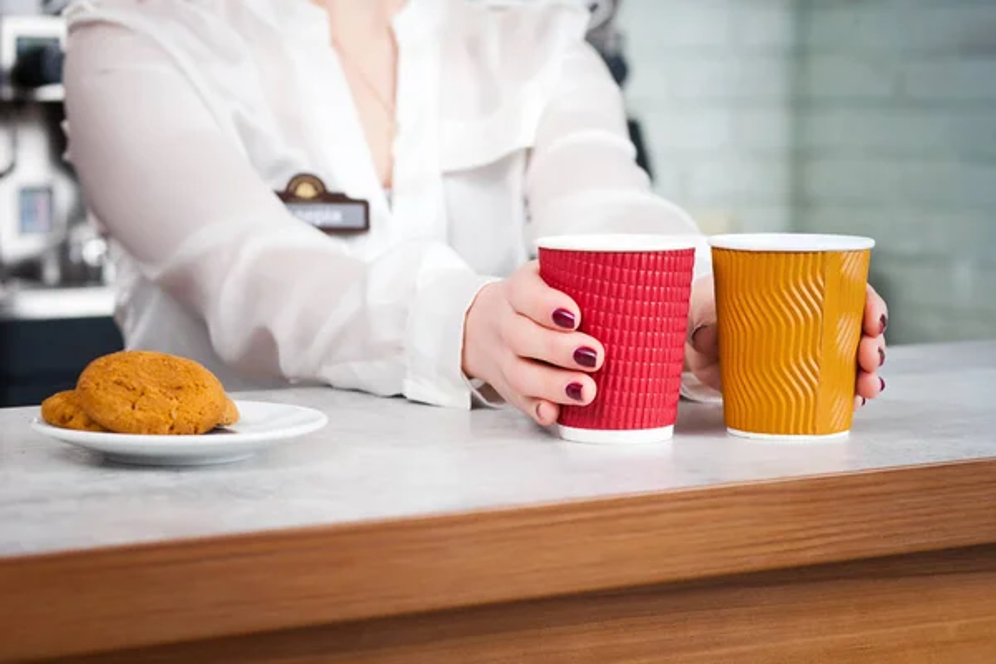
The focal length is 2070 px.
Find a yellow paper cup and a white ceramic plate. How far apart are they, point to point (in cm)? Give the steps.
Yellow paper cup: at (789, 331), depth ≈ 108.9 cm
White ceramic plate: at (205, 445), depth ≈ 101.0 cm
Difference in the image plane ≈ 30.2 cm
Depth difference = 108.9 - 101.0 = 7.9 cm
Straight-line distance = √(difference in the image plane² + depth difference²) = √(30.2² + 7.9²) = 31.2 cm
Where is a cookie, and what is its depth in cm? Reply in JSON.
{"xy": [151, 394], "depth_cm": 103.4}
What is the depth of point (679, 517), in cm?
96.3
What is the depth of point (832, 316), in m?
1.089
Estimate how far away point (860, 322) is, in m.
1.110
